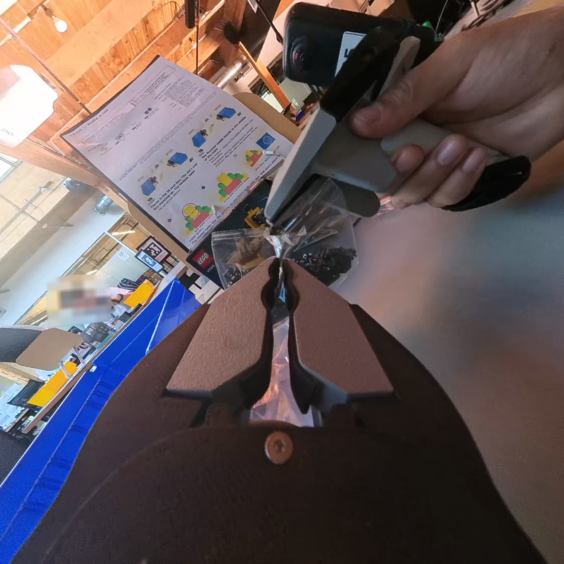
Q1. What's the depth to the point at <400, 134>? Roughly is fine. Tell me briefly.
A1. The point at <400, 134> sits 14 centimeters from the camera.

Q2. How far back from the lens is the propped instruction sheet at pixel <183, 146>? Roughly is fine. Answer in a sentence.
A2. Relative to the camera, the propped instruction sheet at pixel <183, 146> sits at a depth of 45 centimeters.

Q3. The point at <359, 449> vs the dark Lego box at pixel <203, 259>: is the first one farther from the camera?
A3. Nope.

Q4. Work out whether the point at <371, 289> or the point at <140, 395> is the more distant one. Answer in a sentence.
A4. Checking the point at <371, 289> against the point at <140, 395>, the farther from the camera turns out to be the point at <371, 289>.

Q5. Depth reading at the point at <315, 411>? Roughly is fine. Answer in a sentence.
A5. In this image, the depth of the point at <315, 411> is roughly 16 centimeters.

